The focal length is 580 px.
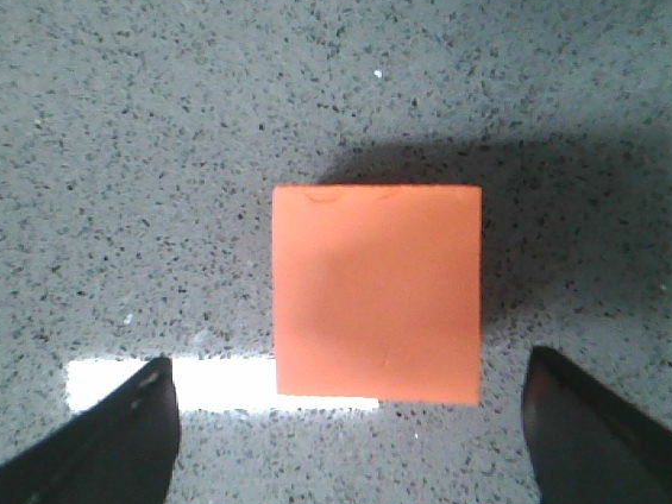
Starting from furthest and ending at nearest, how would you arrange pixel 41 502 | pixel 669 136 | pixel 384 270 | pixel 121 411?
pixel 669 136, pixel 384 270, pixel 121 411, pixel 41 502

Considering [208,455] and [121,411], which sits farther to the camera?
[208,455]

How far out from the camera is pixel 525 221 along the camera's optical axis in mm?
219

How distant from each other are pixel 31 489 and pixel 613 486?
0.076 m

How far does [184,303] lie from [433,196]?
4.64 inches

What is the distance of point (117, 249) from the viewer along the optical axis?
0.236 m

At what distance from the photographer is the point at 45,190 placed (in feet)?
0.780

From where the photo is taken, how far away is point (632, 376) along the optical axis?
0.218 meters

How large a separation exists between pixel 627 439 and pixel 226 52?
19.8 cm

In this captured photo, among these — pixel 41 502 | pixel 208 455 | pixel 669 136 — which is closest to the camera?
pixel 41 502

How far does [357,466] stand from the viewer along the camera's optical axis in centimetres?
23.0

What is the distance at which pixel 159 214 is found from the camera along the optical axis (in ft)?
0.766

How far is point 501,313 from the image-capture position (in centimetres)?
22.2

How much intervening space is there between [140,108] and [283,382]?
0.420ft

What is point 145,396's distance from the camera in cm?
9.8

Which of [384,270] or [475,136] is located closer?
[384,270]

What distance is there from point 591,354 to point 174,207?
0.169 metres

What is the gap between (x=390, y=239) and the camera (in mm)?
165

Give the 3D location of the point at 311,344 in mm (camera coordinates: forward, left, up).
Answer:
(169, 7, -26)

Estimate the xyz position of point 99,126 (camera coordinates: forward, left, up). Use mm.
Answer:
(234, 94, 50)

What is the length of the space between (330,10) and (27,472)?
0.633 feet

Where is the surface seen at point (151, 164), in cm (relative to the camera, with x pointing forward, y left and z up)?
(23.3, 7.3, 3.5)

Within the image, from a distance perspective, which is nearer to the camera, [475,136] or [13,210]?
[475,136]
